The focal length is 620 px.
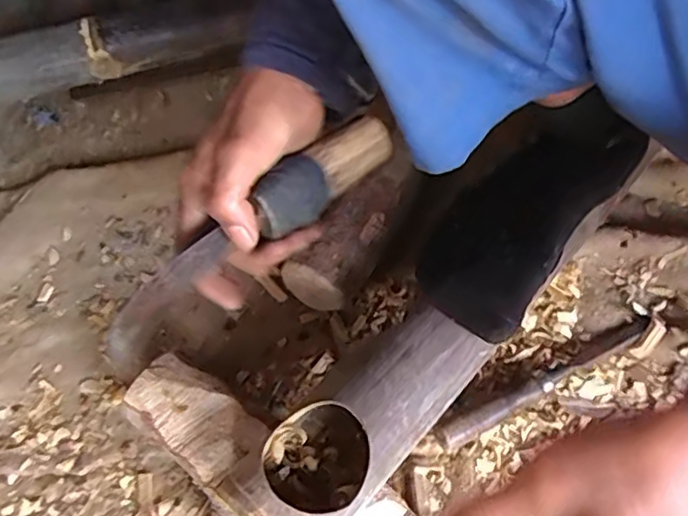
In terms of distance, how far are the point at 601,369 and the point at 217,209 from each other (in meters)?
0.369

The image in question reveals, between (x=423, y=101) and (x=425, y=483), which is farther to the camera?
(x=425, y=483)

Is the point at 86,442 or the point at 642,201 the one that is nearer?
the point at 86,442

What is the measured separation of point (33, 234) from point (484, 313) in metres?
0.453

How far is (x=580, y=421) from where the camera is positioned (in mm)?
516

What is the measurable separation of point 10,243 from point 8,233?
1.1cm

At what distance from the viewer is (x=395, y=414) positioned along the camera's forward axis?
0.428 meters

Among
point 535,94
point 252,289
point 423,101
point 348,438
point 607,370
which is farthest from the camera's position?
point 252,289

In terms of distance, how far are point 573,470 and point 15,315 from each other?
539 mm

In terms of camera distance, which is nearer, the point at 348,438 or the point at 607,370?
the point at 348,438

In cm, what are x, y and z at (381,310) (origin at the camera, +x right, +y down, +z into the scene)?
(3.6, 4.9, 58.3)

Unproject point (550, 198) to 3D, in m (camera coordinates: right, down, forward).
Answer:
(0.152, -0.044, 0.452)

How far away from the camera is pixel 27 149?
701 millimetres

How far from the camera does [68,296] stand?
0.605 meters

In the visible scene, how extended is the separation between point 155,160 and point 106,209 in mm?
74

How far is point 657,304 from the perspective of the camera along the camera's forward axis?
568mm

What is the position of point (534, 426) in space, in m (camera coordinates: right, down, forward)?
(0.161, 0.142, 0.519)

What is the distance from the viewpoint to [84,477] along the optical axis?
53.0cm

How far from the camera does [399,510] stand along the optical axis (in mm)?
466

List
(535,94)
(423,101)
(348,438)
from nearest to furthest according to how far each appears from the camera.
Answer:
(423,101), (535,94), (348,438)

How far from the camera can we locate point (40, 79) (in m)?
0.637

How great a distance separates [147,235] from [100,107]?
7.26 inches

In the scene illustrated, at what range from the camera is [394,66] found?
291mm
